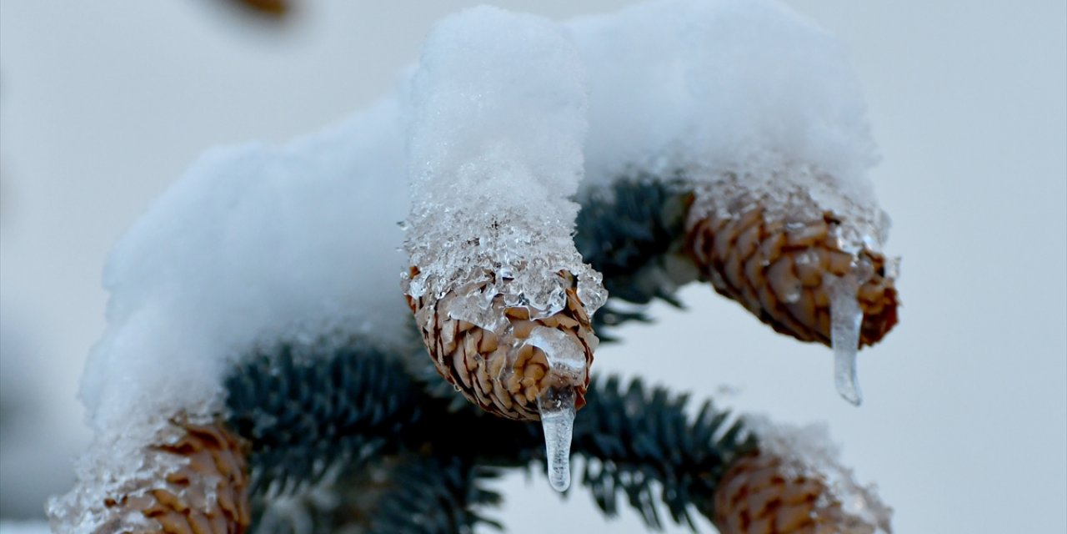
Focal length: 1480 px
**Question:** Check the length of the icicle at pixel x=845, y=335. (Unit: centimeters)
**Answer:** 2.4

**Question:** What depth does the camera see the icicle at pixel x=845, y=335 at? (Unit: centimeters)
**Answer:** 28.2

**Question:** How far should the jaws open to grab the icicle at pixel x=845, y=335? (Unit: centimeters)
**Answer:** 0.6

